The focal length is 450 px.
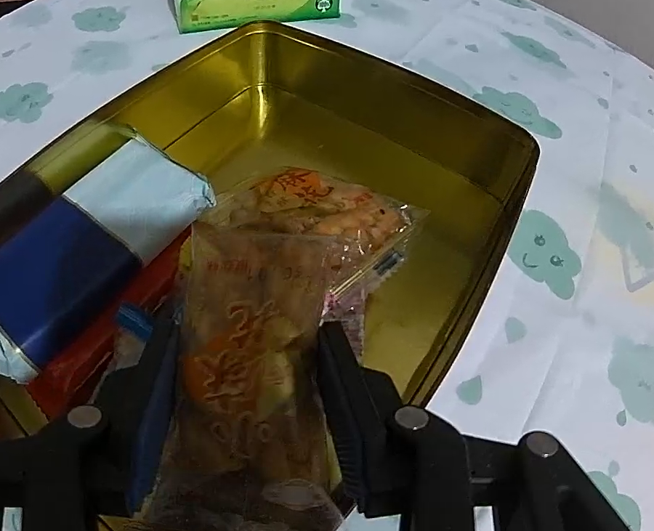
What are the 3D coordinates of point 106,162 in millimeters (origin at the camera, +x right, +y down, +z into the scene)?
(-102, -47, 185)

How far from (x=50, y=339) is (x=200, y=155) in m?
0.13

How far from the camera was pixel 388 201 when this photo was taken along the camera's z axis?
18.1 cm

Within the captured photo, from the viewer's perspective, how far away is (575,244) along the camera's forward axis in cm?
22.7

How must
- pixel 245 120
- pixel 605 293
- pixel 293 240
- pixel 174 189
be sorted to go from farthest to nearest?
pixel 245 120 > pixel 605 293 > pixel 174 189 > pixel 293 240

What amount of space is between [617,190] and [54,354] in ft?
1.08

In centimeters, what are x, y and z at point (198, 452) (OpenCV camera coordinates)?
(-2.7, 4.3, 9.3)

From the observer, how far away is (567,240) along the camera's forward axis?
0.746ft

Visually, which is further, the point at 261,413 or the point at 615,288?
the point at 615,288

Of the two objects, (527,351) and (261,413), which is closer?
(261,413)

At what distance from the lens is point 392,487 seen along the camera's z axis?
69 millimetres

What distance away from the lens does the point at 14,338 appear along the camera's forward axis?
0.432 feet

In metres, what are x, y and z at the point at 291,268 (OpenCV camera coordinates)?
(-0.010, 0.001, 0.119)

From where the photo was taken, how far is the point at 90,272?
0.15m

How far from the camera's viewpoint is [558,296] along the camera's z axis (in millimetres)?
206

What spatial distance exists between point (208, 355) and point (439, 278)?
131 millimetres

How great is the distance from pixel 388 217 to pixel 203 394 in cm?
10.5

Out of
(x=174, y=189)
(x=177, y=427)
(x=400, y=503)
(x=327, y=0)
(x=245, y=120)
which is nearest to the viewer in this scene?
(x=400, y=503)

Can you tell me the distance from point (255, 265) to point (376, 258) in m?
0.06

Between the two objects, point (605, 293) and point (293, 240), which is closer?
point (293, 240)

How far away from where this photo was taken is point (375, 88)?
22.7 cm

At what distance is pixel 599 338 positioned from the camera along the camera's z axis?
195mm
